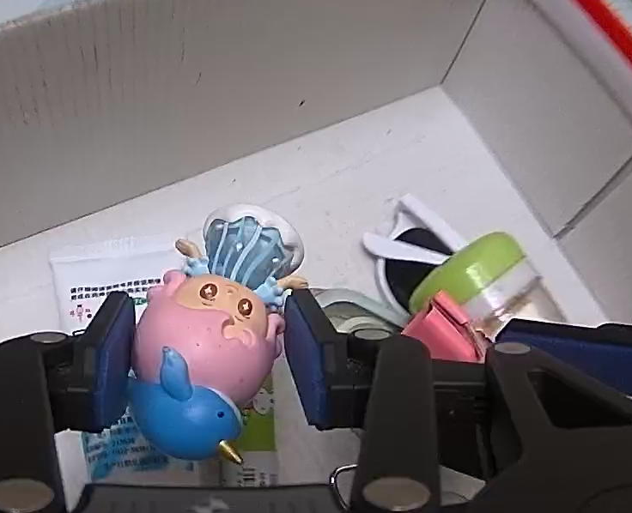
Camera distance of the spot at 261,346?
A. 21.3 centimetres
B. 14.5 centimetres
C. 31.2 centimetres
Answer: B.
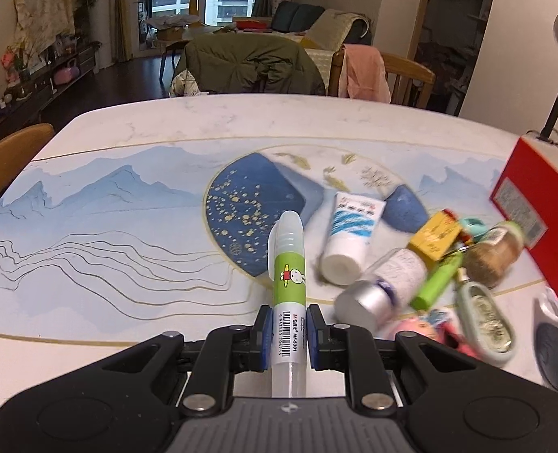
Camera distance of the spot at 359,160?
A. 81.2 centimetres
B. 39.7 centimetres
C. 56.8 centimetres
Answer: B.
